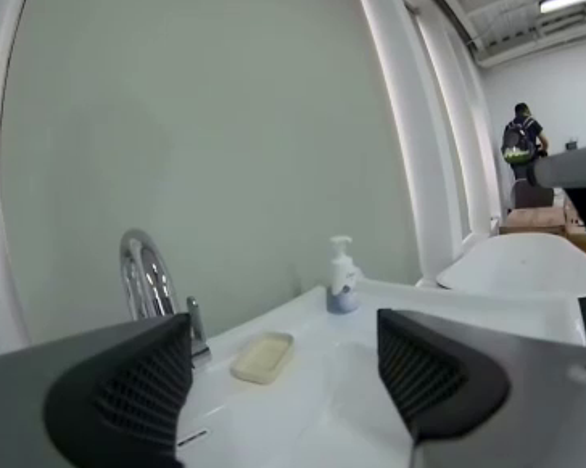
Please report how much more distance separates the camera from the spot at (499, 258) than from the spot at (105, 240). [centimetres] Return JSON. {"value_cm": 75.6}
Next, the distance between the spot at (111, 81) and the spot at (234, 137). [centimetres] Return JSON. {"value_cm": 31.9}
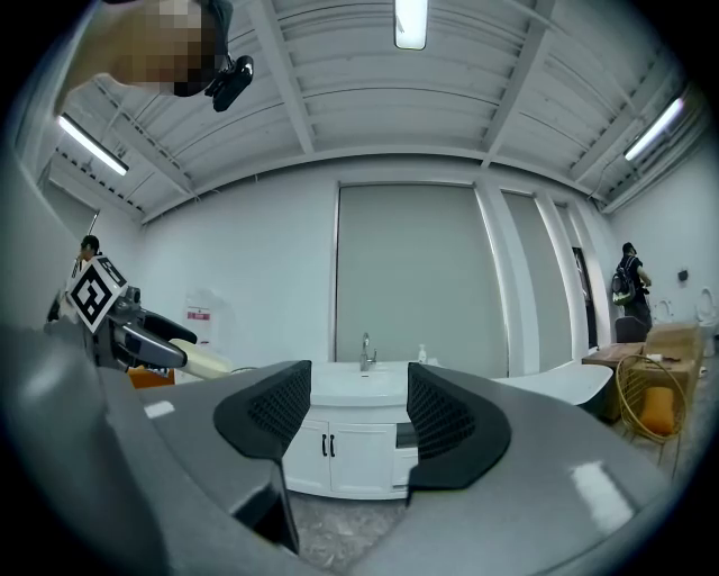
Next, the distance between the spot at (460, 320) and the spot at (294, 291). [centimetres] Return JSON. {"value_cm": 136.3}
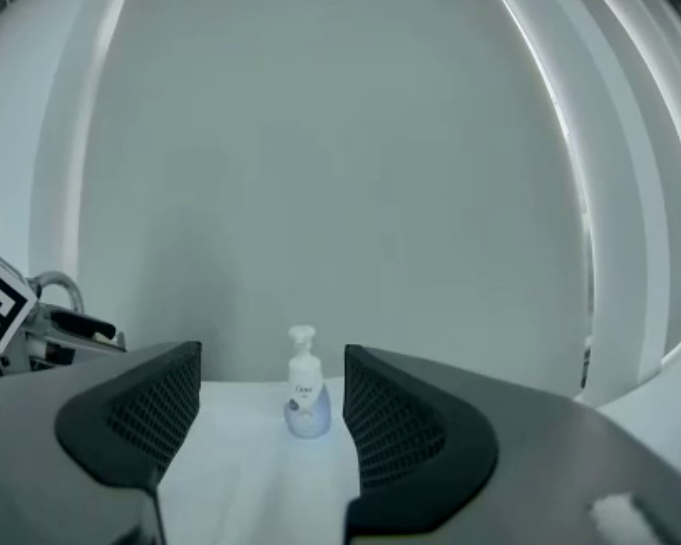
Next, the distance between the spot at (327, 293) and the spot at (166, 300). [centimetres] Return JSON. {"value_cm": 38.2}
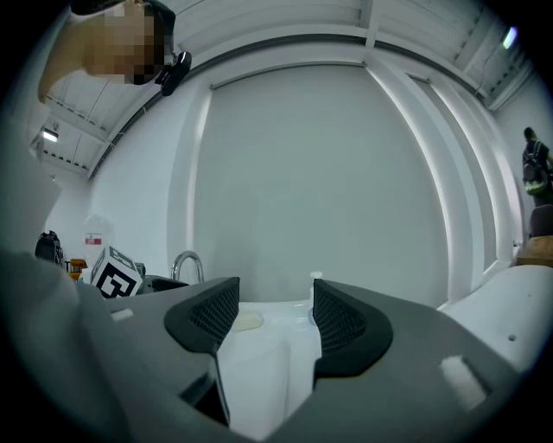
Next, the distance between the spot at (224, 158) and the spot at (294, 125). [centimetres] Return JSON. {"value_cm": 46.6}
